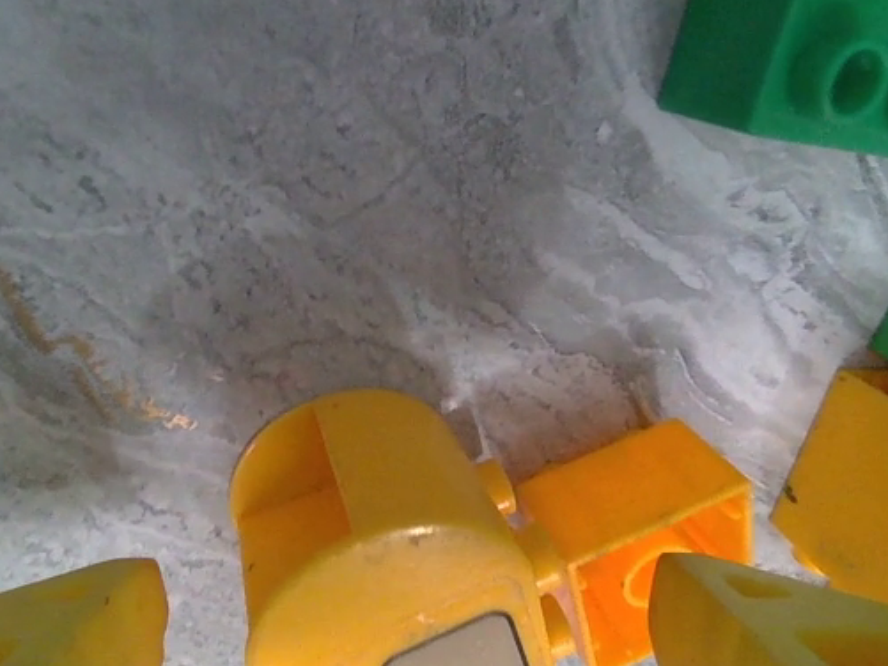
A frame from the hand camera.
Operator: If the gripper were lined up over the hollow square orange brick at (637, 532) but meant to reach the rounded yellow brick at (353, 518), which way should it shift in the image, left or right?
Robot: left
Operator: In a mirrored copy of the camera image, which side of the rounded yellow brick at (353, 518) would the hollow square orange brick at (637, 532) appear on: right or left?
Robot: left
